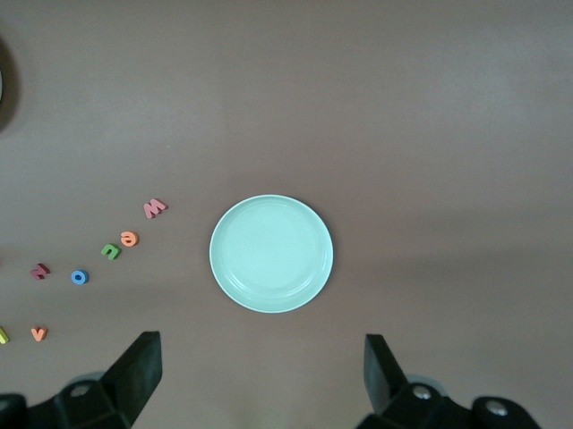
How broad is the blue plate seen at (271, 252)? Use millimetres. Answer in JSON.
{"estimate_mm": 197}
